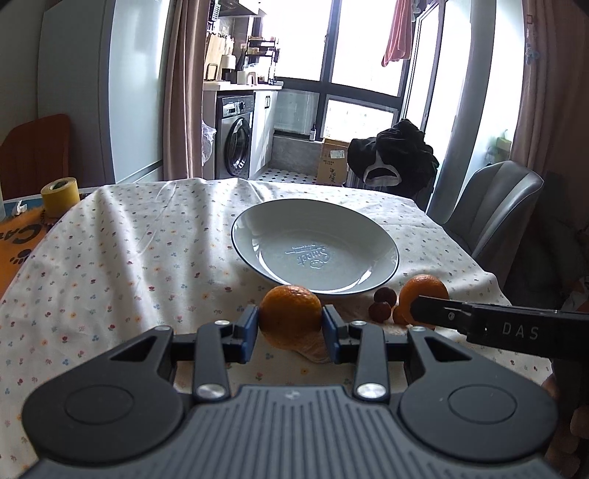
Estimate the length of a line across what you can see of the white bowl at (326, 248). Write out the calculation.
Physical size ≈ 20.0 cm
Opposite edges: (233, 225), (396, 266)
Size in pixels = √((396 - 233)² + (266 - 225)²) = 168 px
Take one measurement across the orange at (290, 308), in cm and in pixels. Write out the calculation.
Physical size ≈ 3.5 cm
Opposite edges: (290, 285), (290, 349)
Size in pixels = 349 - 285 = 64 px
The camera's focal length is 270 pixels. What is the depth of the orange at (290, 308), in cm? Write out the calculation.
Distance from the camera = focal length × physical size / size in pixels = 270 × 3.5 / 64 = 14.8 cm
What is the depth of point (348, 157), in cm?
124.8
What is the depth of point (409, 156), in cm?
112.7
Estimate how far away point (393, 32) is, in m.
1.54
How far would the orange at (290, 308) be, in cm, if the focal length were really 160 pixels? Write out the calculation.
Distance from the camera = focal length × physical size / size in pixels = 160 × 3.5 / 64 = 8.8 cm
